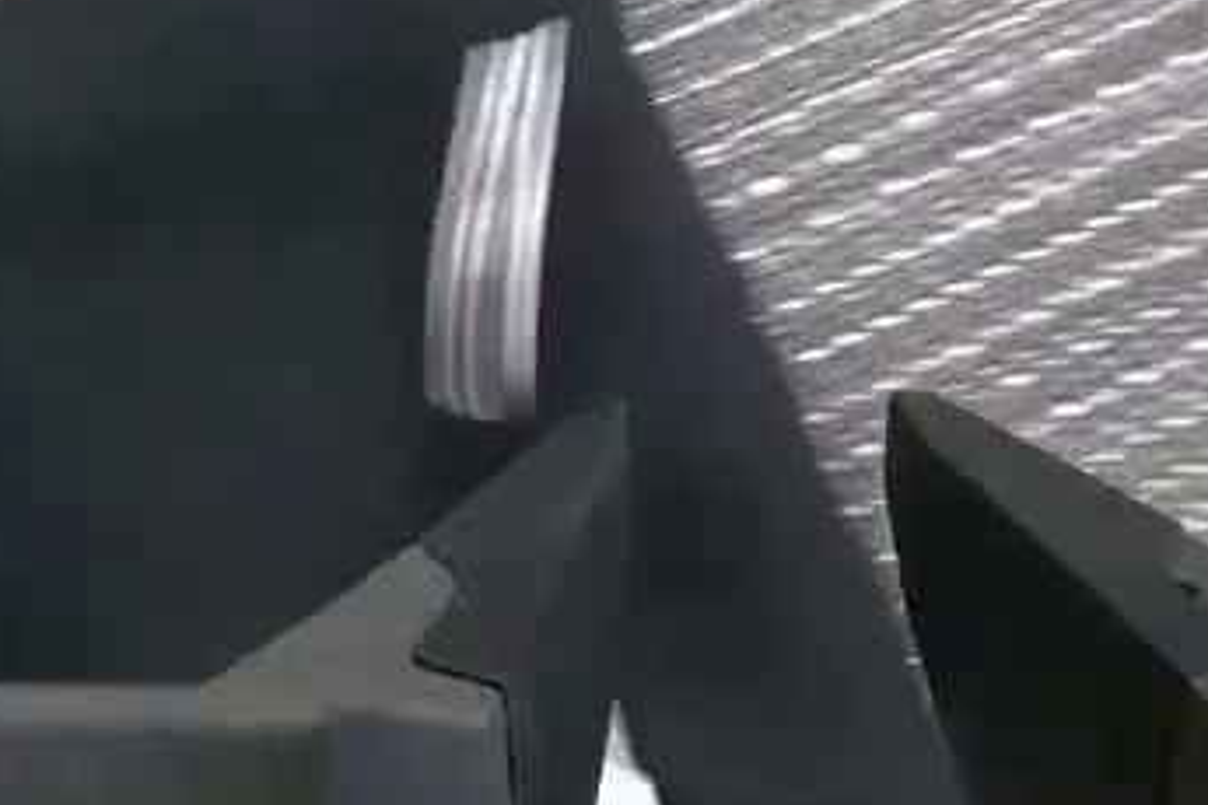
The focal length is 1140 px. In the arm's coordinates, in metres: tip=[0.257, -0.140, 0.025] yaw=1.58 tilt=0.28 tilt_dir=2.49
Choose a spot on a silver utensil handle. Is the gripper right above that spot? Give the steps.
Silver utensil handle: pixel (498, 229)
Going straight down, the gripper lands at: (702, 379)
Gap right in the picture ≈ -0.024 m
Gap up in the picture ≈ 0.019 m
Picture right, in the arm's axes = (cos(yaw), sin(yaw)) = (cos(1.58), sin(1.58)) = (-0.009, 1.000)
Picture up, in the arm's axes = (-sin(yaw), cos(yaw)) = (-1.000, -0.009)
Move = gap right × picture right + gap up × picture up = -0.024 × (-0.009, 1.000) + 0.019 × (-1.000, -0.009) = (-0.019, -0.024) m
New position = tip + move = (0.257, -0.140) + (-0.019, -0.024) = (0.238, -0.164) m
Length of the move = √((-0.019)² + (-0.024)²) = 0.031 m
Lined up (within 0.02 m)? 0.031 ≥ 0.02, so no
